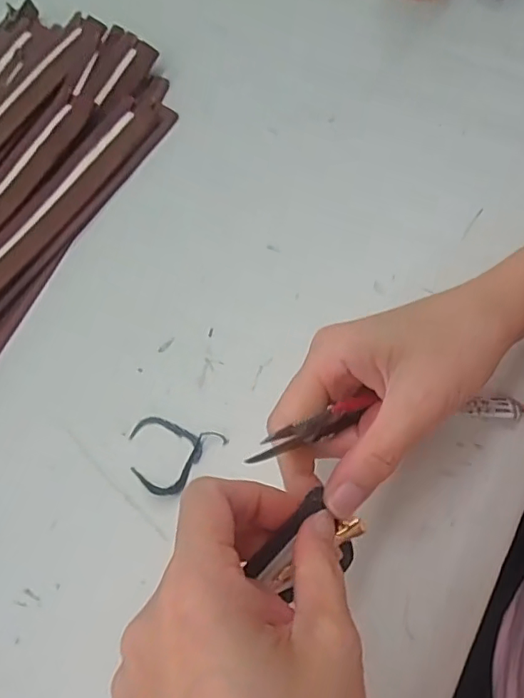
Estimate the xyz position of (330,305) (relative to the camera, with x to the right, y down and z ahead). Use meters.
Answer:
(0.046, -0.027, 0.359)

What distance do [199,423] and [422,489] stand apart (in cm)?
13.4

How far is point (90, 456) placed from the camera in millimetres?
343

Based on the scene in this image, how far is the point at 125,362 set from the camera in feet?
1.201

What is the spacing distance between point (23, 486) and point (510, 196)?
1.176 feet

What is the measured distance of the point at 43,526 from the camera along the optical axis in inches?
12.96

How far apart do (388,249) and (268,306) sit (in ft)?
0.291

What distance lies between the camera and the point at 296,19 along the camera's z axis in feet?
1.560

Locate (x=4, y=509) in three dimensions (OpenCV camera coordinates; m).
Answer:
(-0.140, 0.090, 0.336)

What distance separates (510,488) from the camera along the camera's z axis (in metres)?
0.298

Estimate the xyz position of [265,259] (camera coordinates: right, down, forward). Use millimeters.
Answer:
(5, -59, 383)

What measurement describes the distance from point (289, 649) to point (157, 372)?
0.219 meters

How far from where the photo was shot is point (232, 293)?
0.376m

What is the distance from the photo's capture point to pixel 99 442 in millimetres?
346

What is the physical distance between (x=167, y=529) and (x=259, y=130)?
11.53 inches

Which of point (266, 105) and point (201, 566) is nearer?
point (201, 566)

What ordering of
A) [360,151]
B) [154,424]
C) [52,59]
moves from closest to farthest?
[154,424]
[360,151]
[52,59]

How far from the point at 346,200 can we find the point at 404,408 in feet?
0.663

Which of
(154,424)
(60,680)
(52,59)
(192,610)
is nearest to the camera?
(192,610)

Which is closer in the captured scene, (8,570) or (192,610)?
(192,610)

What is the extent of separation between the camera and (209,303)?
0.378 meters

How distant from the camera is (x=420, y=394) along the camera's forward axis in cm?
23.2

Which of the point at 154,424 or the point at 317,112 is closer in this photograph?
the point at 154,424
